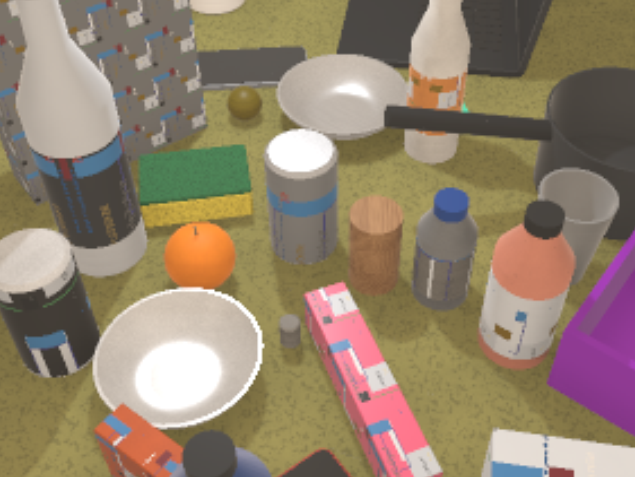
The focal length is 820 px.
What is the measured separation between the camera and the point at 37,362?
700 mm

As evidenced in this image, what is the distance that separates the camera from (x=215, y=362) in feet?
2.366

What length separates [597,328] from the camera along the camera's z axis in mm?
736

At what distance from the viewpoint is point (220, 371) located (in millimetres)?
715

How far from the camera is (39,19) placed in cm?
61.4

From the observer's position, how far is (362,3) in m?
1.100

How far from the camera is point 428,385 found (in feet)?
2.311

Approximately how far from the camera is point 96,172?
0.704m

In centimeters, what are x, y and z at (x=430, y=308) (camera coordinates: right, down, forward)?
(10.6, 6.5, 75.9)

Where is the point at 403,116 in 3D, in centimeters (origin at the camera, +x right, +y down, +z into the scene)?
(8.2, -11.5, 76.3)

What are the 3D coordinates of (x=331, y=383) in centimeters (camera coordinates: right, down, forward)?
(1.3, 12.3, 70.9)

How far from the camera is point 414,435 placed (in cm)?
62.5
